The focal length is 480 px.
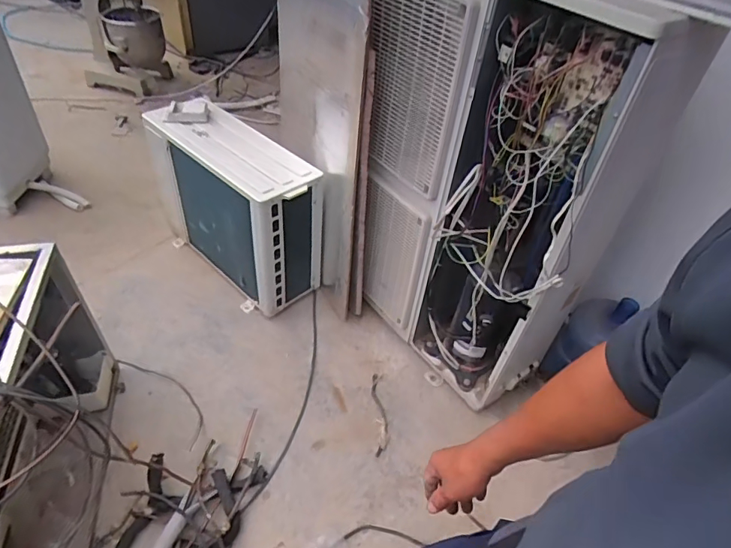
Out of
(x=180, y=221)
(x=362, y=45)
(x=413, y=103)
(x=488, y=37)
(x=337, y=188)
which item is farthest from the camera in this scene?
(x=180, y=221)

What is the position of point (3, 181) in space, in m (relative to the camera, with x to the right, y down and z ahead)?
(-1.717, -0.440, 2.260)

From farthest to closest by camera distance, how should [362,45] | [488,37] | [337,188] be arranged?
[337,188] > [362,45] > [488,37]

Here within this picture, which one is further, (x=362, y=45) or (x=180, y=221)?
(x=180, y=221)

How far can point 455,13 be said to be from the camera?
1056mm

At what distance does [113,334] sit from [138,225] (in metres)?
0.684

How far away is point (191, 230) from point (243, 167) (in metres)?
0.592

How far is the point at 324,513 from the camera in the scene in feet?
4.513

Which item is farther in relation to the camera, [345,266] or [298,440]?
[345,266]

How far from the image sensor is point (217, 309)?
191.0cm

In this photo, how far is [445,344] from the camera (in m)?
1.741

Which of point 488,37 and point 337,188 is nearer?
point 488,37

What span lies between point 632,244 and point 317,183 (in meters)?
1.044

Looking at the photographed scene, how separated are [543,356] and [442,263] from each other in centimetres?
54.1

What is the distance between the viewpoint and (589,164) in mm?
1023

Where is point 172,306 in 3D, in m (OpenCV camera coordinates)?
(-0.775, 0.131, 1.919)

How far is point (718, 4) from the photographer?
2.488 feet

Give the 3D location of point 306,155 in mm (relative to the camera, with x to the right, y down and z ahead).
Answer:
(-217, -436, 1757)

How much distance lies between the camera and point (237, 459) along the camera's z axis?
4.796ft

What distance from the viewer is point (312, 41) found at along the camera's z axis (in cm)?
148.8

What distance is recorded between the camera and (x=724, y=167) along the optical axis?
1371mm

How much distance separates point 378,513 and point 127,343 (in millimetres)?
1061

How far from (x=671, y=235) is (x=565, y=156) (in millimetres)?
785
